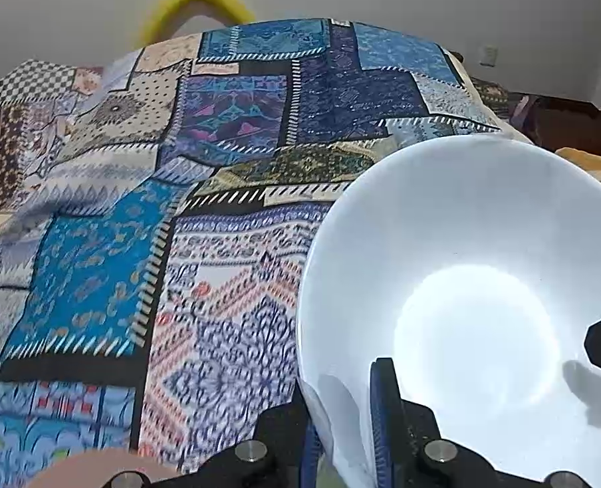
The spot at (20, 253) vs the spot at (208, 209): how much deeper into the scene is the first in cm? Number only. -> 7.8
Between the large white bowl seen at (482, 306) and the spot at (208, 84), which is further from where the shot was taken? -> spot at (208, 84)
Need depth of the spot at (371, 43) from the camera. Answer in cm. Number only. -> 70.9
